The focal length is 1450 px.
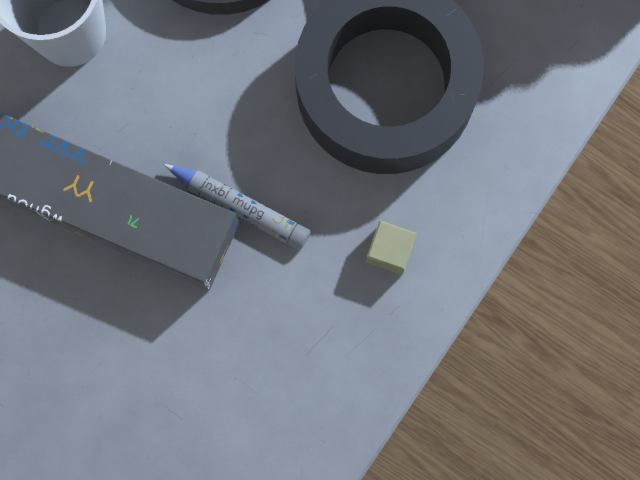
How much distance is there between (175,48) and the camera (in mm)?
940

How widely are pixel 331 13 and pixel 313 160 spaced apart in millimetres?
96

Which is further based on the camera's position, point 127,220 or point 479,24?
point 479,24

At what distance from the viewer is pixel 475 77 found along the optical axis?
34.91 inches

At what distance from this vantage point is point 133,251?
0.881 m

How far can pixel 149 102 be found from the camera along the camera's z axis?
36.79 inches

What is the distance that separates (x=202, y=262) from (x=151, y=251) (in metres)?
0.032

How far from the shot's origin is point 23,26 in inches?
35.64

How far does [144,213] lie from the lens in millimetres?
885

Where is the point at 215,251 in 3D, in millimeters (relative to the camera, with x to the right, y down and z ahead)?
(-63, 7, 881)

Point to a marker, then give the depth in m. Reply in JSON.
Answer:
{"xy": [242, 206], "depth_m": 0.909}

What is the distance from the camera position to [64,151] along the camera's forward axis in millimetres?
891

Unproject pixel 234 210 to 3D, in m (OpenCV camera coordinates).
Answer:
(-0.054, -0.019, 0.911)

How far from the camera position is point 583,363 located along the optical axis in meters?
1.764

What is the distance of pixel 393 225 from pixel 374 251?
20mm

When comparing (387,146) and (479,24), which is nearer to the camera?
(387,146)

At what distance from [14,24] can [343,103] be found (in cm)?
21.2
